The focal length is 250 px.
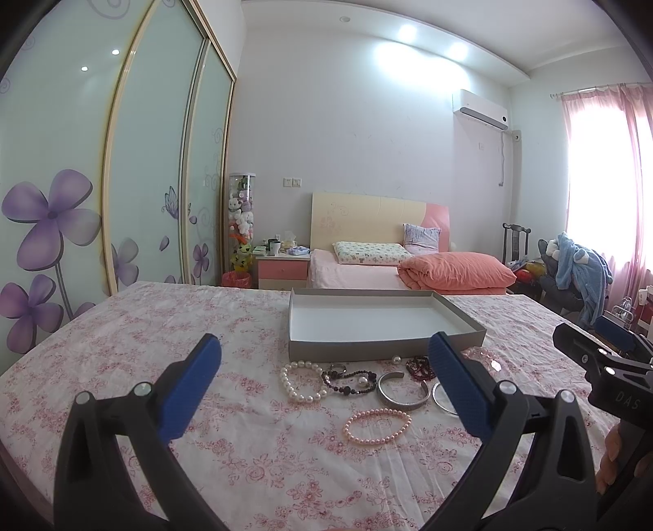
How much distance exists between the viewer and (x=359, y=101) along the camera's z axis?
215.0 centimetres

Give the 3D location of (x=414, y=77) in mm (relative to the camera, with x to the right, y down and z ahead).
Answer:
(1001, -2123, 2102)

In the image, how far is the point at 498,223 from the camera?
8.665 ft

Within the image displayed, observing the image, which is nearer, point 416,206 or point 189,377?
point 189,377

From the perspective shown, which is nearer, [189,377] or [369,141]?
[189,377]

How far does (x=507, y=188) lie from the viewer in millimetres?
2531

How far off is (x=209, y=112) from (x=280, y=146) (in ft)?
2.614

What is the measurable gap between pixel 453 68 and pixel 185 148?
310.5cm

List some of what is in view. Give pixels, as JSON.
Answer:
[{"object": "white pearl bracelet", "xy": [300, 382]}, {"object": "pink bead bracelet", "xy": [378, 427]}, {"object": "dark bead bracelet", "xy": [349, 382]}, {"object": "floral pink tablecloth", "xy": [204, 327]}]

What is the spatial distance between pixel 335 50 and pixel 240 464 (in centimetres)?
308.9

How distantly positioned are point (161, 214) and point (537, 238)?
11.602ft

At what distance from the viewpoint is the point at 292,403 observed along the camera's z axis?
0.246m

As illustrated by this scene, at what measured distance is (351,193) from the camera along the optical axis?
2.388m

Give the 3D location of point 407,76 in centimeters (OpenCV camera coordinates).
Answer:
(90.9, -211.5, 209.5)

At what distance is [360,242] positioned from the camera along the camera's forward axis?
7.958 ft

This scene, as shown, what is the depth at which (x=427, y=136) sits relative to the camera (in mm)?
2299

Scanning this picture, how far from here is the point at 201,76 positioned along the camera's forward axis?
120.4 centimetres

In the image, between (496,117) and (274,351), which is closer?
(274,351)
